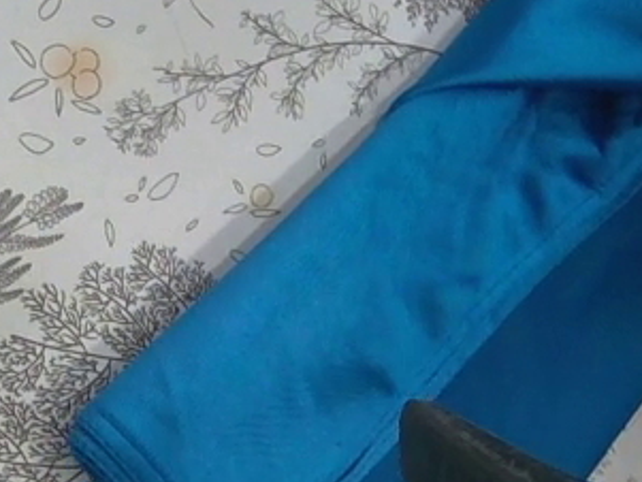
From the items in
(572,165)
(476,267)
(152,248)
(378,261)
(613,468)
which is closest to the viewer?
(152,248)

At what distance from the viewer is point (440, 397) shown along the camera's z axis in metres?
0.287

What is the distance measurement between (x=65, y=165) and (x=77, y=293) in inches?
1.39

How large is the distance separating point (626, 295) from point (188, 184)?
17.8cm

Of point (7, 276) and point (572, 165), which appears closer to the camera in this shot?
point (7, 276)

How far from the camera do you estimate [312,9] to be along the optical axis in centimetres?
26.5

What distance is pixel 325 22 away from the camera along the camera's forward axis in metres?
0.267

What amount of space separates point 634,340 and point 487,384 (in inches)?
2.77

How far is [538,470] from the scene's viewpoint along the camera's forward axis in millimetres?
112

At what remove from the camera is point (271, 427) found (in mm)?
239

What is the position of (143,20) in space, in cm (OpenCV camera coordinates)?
(-4.9, -6.1, 23.4)

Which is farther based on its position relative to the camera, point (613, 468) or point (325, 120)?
point (613, 468)

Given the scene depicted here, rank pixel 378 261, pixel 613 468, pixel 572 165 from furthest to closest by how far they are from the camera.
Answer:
pixel 613 468 → pixel 572 165 → pixel 378 261

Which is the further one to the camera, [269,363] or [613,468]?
[613,468]

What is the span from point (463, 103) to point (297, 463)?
4.87 inches

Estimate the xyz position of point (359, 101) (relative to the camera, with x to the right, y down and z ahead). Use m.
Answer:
(0.011, -0.044, 0.275)

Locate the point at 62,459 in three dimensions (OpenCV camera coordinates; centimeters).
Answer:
(-7.2, 6.1, 22.4)

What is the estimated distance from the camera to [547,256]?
29.8cm

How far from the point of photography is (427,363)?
10.73 inches

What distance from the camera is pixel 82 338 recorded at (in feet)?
0.742

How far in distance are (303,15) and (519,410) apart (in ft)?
0.504

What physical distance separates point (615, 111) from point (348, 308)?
125 millimetres

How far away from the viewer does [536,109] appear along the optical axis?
0.973 ft
